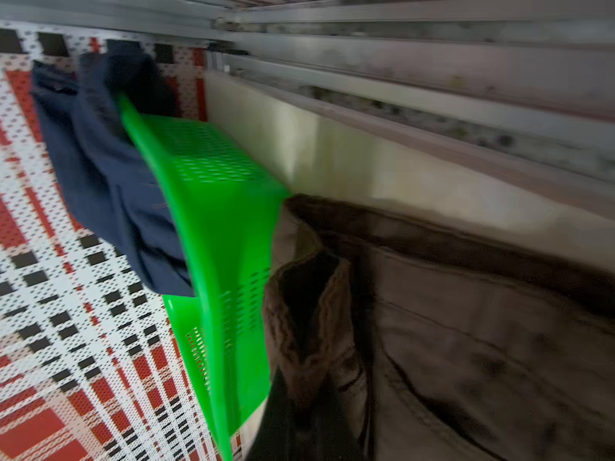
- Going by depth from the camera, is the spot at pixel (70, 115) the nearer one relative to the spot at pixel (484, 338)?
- Nope.
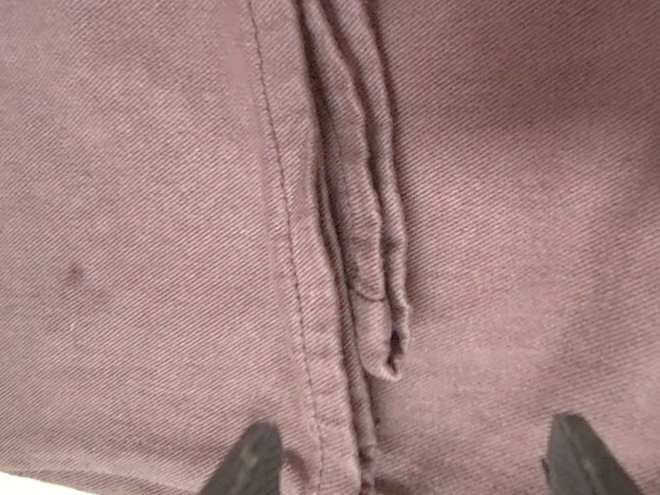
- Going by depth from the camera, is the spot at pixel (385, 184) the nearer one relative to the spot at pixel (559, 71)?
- Nope.
